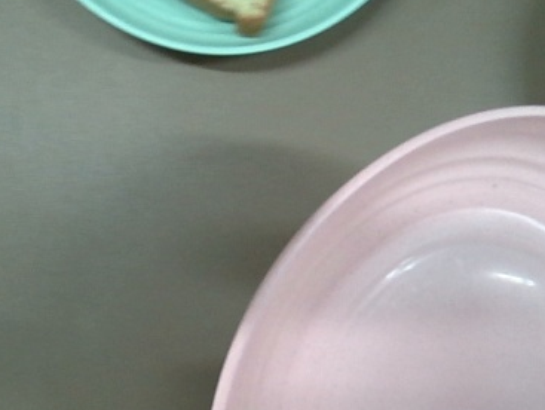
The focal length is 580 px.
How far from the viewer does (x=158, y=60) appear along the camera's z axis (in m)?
0.296

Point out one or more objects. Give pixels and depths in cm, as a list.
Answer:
- pink plate (481,366): 20.2 cm

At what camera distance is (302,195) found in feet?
0.992

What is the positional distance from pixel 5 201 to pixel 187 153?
0.097m

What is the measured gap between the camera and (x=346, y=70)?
30.3 centimetres

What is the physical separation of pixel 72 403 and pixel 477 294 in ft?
0.709

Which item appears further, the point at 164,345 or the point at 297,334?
the point at 164,345

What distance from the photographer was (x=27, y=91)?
0.292 m

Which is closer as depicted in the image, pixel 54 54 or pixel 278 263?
pixel 278 263

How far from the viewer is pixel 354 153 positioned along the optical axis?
30.4cm

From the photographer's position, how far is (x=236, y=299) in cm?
30.1

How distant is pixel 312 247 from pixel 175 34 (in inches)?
6.27

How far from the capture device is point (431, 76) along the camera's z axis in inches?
12.04

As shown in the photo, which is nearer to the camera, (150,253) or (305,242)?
(305,242)

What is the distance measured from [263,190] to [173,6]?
0.100 m

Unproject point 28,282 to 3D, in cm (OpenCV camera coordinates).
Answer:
(-12.8, 4.1, 29.3)

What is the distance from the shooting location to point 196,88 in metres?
0.298

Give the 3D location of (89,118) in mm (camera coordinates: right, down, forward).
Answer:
(-93, -44, 294)
